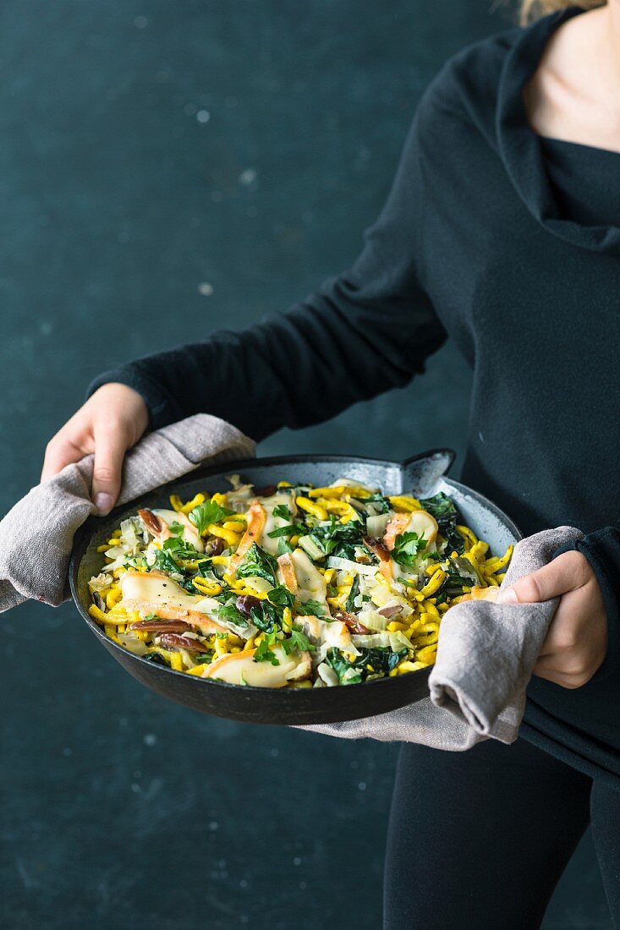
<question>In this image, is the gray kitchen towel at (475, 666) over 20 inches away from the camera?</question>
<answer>Yes</answer>
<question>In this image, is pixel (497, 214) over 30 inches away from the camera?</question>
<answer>Yes</answer>
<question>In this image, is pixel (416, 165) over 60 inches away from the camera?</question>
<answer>No</answer>
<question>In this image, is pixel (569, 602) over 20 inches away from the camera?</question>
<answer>Yes</answer>
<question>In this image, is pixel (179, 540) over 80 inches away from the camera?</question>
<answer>No</answer>
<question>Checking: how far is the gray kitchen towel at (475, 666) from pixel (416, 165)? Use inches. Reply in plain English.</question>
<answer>Estimated: 19.2 inches.</answer>
